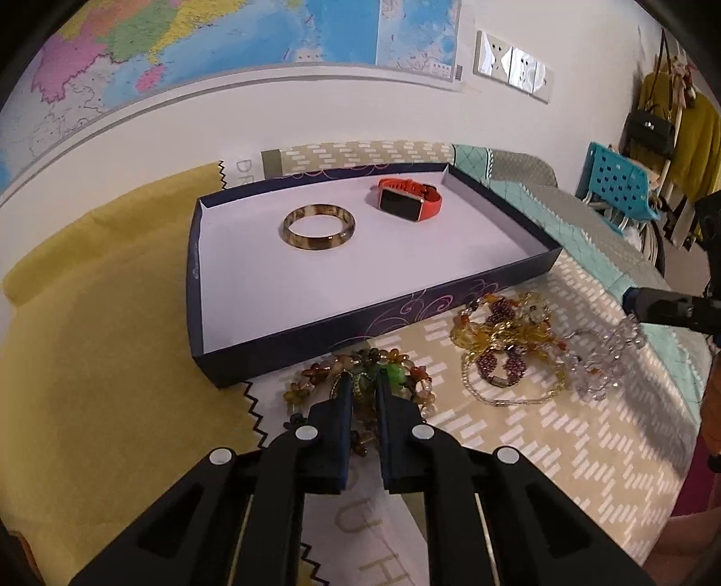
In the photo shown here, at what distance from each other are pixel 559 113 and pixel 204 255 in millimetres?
767

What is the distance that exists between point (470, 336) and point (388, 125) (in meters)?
0.325

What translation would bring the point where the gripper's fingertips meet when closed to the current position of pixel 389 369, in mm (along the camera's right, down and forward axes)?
(14, -5, 7)

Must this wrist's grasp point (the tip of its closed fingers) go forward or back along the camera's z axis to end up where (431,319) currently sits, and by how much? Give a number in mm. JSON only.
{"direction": "forward", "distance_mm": 46}

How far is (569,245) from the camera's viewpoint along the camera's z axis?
0.268 m

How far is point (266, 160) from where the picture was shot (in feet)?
0.915

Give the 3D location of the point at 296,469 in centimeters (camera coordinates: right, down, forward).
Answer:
(-1.7, 4.2, 6.5)

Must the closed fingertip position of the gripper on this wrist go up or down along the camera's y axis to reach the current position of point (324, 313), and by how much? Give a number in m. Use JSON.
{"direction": "up", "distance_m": 0.033}

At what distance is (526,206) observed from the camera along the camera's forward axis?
1.077ft

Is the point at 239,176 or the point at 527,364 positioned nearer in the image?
the point at 527,364

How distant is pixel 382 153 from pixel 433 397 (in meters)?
0.327

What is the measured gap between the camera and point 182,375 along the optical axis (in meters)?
0.134

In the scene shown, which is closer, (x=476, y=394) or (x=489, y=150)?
(x=476, y=394)

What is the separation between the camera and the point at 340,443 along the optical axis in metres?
0.077

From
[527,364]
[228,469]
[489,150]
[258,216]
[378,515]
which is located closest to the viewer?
[228,469]

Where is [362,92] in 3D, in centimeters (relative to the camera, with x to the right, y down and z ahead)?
(0.2, -28.7, 28.0)

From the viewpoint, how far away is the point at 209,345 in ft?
0.485

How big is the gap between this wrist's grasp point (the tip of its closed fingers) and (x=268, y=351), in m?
0.047

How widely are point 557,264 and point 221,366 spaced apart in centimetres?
31.0

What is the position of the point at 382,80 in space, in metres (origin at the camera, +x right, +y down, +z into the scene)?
(0.029, -0.310, 0.274)

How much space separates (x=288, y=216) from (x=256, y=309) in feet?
0.333

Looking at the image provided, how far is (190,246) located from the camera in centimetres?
16.4

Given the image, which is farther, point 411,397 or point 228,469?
point 411,397

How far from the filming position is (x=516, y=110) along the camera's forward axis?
1.214ft

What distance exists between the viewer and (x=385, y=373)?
0.115 meters

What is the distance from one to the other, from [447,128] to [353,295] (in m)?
0.366

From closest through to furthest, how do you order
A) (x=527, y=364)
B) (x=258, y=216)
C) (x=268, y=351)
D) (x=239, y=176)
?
(x=268, y=351), (x=527, y=364), (x=258, y=216), (x=239, y=176)
